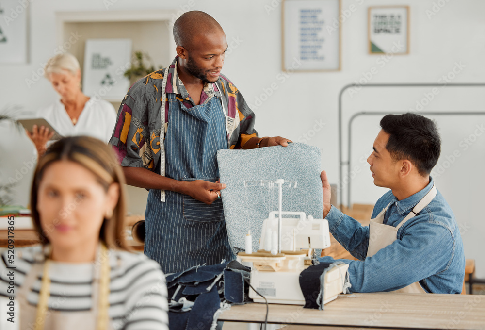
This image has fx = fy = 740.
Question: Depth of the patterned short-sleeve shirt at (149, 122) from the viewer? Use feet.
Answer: 9.1

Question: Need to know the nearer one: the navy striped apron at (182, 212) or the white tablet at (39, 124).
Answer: navy striped apron

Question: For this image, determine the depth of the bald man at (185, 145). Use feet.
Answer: 9.1

